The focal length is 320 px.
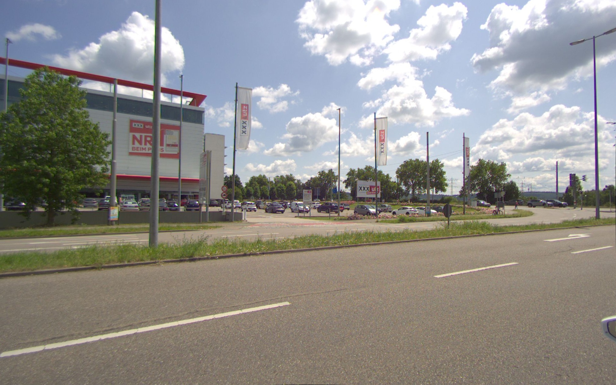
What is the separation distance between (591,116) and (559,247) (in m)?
18.1

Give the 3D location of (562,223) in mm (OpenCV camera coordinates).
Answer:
(13724, 1481, 17180)

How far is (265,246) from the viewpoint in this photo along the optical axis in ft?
27.1

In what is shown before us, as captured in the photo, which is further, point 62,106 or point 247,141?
point 247,141

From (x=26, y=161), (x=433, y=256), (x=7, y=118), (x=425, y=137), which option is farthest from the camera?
(x=425, y=137)

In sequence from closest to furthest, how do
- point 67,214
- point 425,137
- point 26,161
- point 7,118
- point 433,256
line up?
point 433,256 < point 26,161 < point 7,118 < point 67,214 < point 425,137

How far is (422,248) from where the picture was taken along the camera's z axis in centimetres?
902

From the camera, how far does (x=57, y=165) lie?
1960 centimetres

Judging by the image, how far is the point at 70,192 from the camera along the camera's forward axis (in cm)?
2238

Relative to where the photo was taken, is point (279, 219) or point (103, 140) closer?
point (103, 140)

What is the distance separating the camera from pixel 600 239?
11.4 meters

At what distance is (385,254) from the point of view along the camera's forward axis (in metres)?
7.91

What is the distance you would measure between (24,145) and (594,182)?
3760cm

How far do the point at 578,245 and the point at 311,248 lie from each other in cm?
846

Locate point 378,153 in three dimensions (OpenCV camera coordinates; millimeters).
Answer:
(7464, -4353, 34880)

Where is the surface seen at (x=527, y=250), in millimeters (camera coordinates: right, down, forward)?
(6009, 1488, 8743)

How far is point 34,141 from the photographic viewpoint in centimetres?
1889

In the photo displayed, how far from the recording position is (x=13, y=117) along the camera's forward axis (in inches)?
712

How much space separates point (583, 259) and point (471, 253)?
244 centimetres

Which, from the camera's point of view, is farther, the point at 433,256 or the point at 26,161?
the point at 26,161

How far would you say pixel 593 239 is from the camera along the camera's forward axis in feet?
36.6

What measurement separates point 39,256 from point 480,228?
47.5 ft

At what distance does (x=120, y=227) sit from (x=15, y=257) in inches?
514
